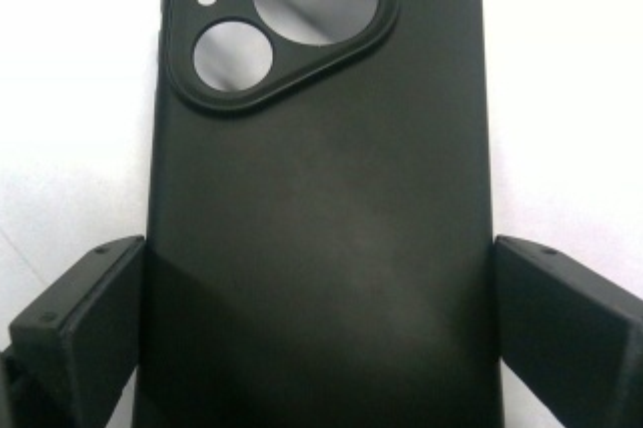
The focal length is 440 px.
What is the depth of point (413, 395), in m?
0.078
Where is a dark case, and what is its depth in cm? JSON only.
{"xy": [319, 375], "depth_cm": 7.9}
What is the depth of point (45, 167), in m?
0.121
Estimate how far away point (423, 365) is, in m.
0.079
